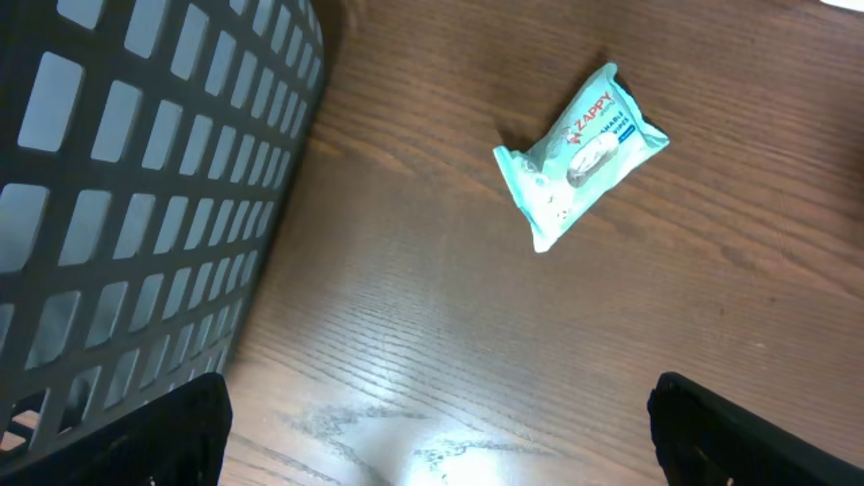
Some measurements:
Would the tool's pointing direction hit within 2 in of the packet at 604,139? no
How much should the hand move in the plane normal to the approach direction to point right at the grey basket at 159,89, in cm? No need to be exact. left by 10, up by 5
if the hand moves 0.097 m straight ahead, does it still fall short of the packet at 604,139 yes
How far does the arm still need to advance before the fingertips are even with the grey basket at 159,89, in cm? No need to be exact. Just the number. 9
